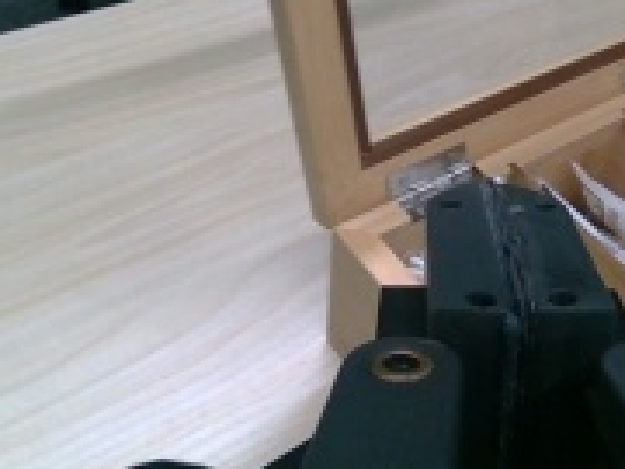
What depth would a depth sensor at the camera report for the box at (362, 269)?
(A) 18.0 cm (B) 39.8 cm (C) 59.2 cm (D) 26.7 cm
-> (D) 26.7 cm
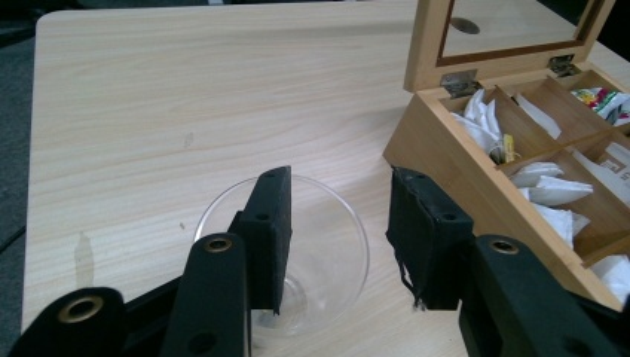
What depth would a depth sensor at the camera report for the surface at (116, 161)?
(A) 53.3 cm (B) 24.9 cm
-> (B) 24.9 cm
